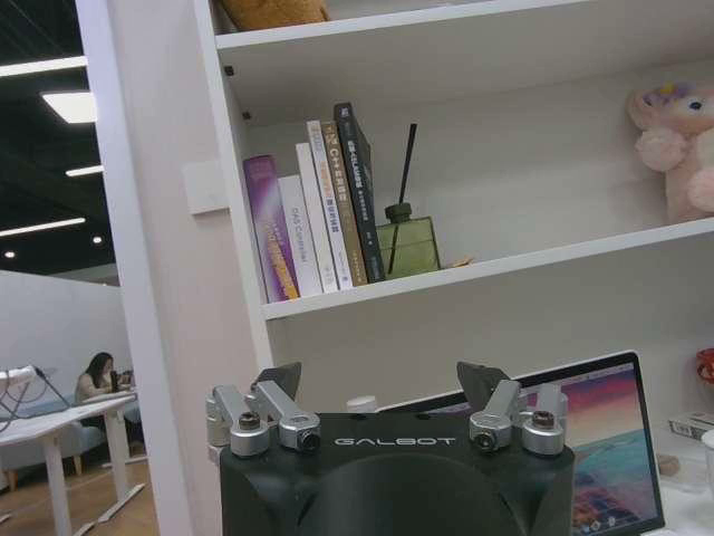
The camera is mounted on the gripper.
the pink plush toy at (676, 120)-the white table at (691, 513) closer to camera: the white table
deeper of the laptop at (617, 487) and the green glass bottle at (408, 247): the green glass bottle
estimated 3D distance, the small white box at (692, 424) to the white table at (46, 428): 319 cm
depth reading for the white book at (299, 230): 59 cm
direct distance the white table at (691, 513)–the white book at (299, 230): 59 cm
